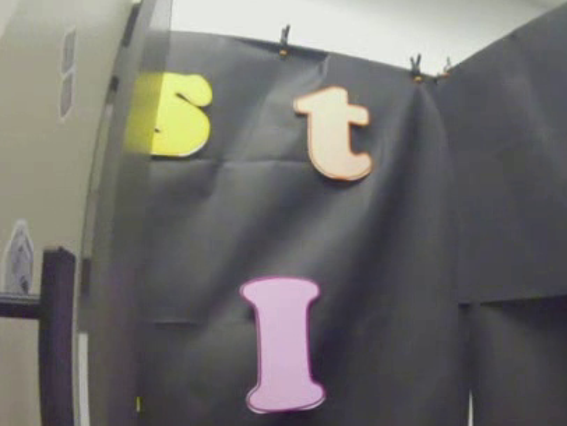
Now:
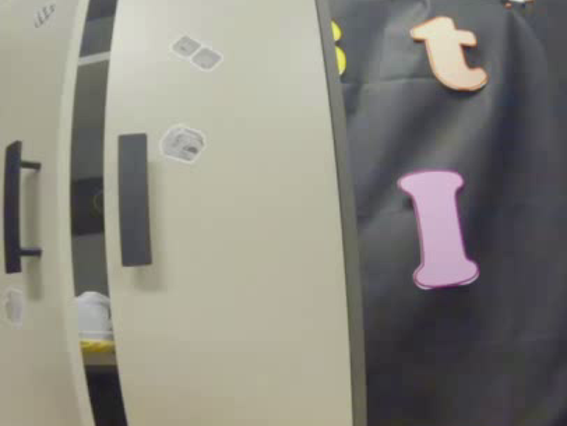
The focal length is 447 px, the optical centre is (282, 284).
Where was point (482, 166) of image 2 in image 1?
[347, 272]
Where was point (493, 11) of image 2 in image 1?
[398, 85]
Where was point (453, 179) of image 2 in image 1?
[307, 289]
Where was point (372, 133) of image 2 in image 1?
[223, 224]
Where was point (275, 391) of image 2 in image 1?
out of view
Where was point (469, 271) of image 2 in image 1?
[313, 395]
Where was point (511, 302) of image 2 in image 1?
[361, 425]
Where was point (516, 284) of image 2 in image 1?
[368, 405]
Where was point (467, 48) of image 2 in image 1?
[356, 127]
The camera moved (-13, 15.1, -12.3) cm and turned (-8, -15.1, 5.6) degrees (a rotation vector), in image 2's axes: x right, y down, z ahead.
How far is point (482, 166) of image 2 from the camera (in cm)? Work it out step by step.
Same point in image 1: (347, 272)
Lens distortion: too large to triangulate
Depth: about 100.8 cm
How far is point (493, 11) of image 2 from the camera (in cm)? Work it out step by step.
Same point in image 1: (398, 85)
Lens distortion: too large to triangulate
Depth: about 105.7 cm
